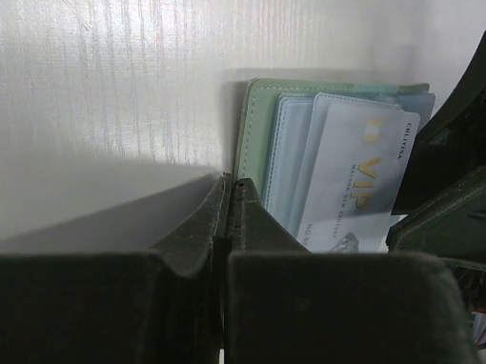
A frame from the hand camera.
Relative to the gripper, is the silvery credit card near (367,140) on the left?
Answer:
no
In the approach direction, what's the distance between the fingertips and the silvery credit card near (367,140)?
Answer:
25 millimeters
